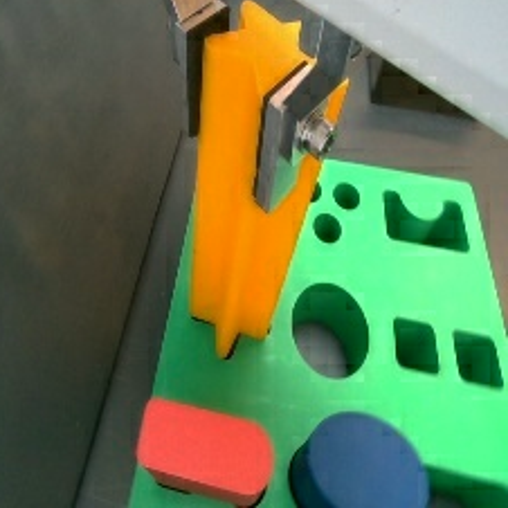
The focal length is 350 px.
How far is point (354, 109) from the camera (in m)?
0.411
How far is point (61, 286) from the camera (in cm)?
26.0
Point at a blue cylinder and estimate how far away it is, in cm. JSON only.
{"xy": [354, 459], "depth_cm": 16.2}
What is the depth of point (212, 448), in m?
0.164
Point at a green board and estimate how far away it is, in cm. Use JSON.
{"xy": [392, 264], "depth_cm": 26.3}
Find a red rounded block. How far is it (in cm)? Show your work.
Location: (183, 446)
Opposite edges: (141, 436), (271, 470)
Span in pixels = √((271 - 141)² + (470 - 436)²) = 134 px
True span ≈ 6.2 cm
Distance from the camera = focal length · true span / span in pixels = 350 · 6.2 / 134 = 16.2 cm
